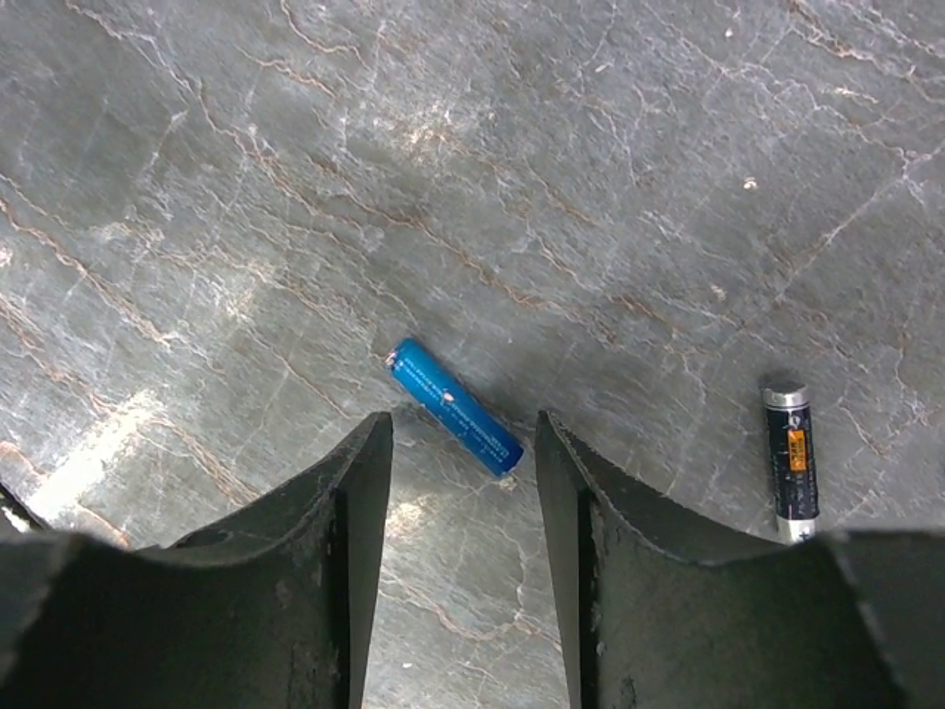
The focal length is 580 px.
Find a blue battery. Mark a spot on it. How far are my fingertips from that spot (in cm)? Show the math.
Where the fingertips would meet: at (461, 426), depth ≈ 14.9 cm
Blue battery: at (431, 384), depth ≈ 14.5 cm
Ahead = object depth - fingertip depth = 14.5 - 14.9 = -0.4 cm
Right of the fingertips ≈ -0.7 cm
Down from the fingertips ≈ -1.1 cm
Total distance = √(ahead² + right² + down²) = √((-0.4)² + (-0.7)² + (-1.1)²) = 1.4 cm
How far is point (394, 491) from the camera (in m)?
0.162
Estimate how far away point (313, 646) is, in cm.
7.2
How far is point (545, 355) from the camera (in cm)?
14.9
